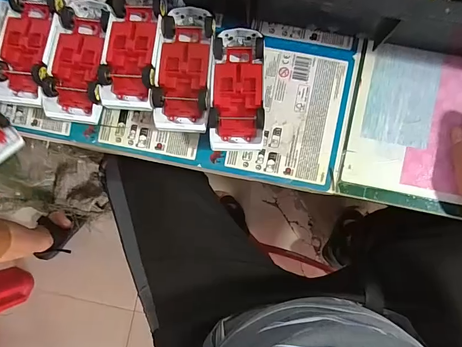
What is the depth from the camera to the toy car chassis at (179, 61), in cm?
34.2
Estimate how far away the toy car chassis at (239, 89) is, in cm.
34.0
